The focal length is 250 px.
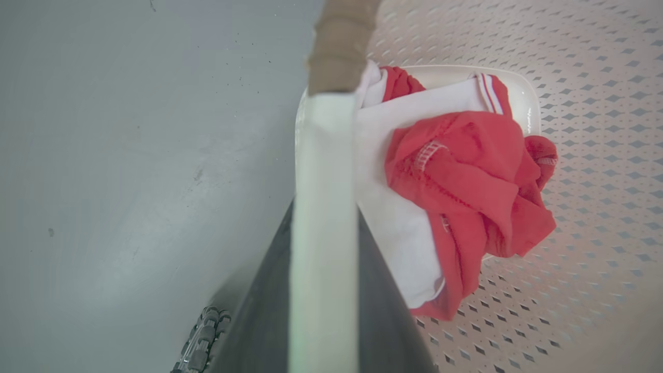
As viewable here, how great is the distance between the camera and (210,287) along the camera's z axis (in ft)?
1.41

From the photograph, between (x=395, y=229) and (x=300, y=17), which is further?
(x=300, y=17)

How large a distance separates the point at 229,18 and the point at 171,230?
359mm

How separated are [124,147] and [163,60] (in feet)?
0.50

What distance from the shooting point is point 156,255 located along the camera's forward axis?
0.41 metres

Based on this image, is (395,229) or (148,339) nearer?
(395,229)

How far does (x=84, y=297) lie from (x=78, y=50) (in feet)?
1.29

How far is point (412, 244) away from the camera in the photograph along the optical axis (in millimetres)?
167

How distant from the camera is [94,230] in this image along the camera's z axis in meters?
0.39

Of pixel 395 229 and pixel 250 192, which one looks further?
pixel 250 192

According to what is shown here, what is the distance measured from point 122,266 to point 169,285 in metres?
0.08

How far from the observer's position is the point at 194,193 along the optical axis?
411mm

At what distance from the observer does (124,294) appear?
15.87 inches

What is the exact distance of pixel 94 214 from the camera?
39.1 centimetres

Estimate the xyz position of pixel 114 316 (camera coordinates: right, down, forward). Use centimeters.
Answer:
(-35.9, 23.0, 40.3)

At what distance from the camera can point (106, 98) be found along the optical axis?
0.38m

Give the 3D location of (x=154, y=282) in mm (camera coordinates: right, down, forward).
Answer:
(-291, 173, 411)

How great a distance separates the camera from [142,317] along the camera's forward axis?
412 millimetres

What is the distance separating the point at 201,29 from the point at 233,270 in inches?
15.88

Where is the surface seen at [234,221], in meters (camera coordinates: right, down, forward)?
(-0.162, 0.072, 0.428)

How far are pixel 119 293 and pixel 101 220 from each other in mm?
124
